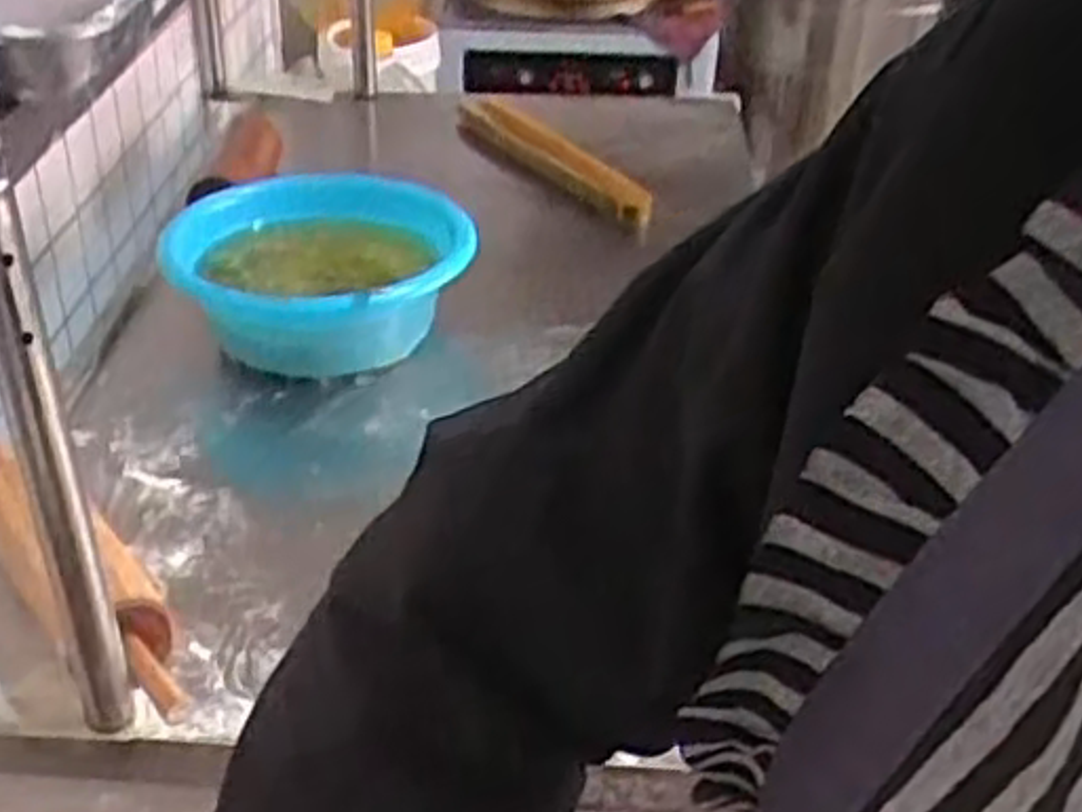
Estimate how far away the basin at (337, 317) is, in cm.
142.4
